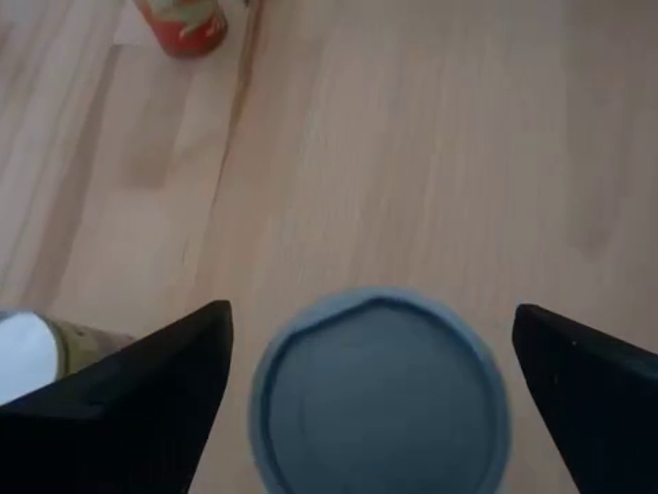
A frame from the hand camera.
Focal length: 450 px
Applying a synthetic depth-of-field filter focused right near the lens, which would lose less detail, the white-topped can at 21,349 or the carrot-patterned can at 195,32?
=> the white-topped can
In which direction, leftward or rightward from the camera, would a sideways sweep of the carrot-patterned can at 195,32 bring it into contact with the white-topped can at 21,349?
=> leftward
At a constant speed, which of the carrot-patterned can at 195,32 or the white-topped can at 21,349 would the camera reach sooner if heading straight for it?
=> the white-topped can
